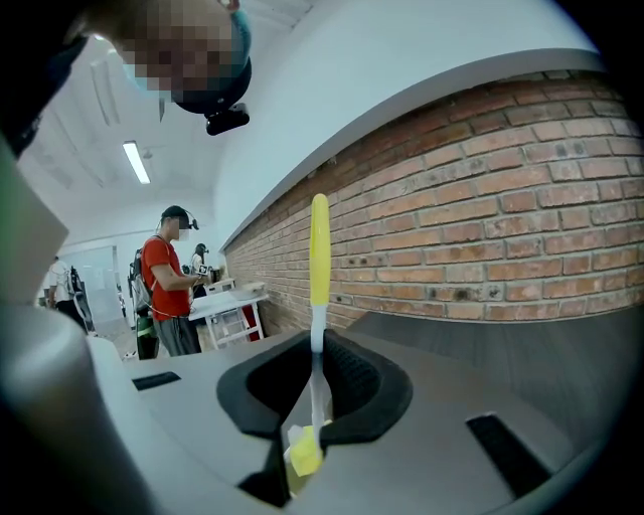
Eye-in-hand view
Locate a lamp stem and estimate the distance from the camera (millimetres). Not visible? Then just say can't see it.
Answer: can't see it
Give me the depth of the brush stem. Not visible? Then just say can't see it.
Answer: approximately 92 mm
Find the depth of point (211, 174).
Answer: approximately 2618 mm
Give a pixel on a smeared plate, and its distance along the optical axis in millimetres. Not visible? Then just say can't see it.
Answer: can't see it
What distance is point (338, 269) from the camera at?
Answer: approximately 698 mm
